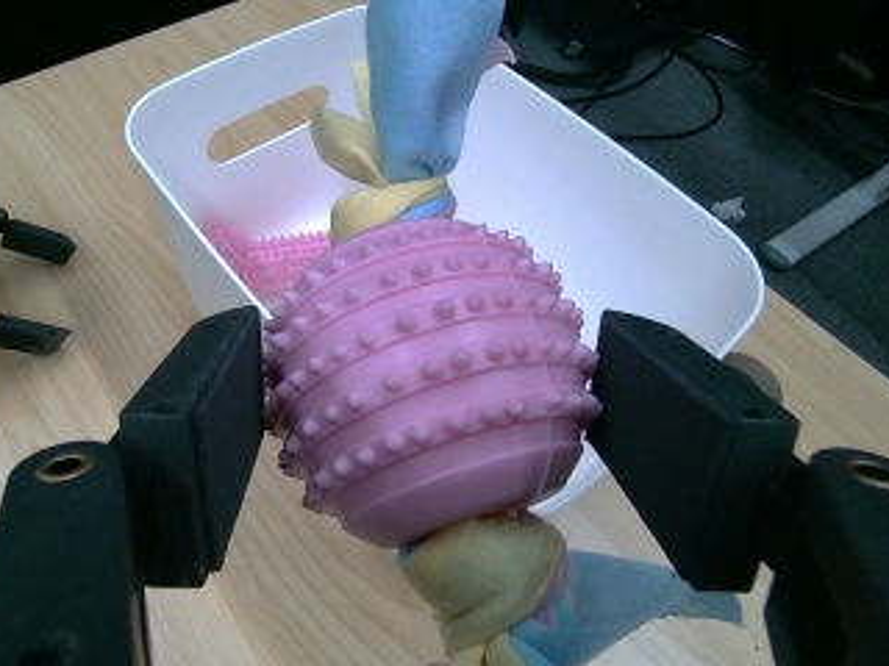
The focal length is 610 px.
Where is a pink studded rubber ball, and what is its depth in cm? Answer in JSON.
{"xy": [431, 362], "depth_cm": 8.2}
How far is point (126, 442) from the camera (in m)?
0.069
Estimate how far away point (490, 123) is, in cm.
34.2
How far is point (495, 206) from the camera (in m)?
0.371
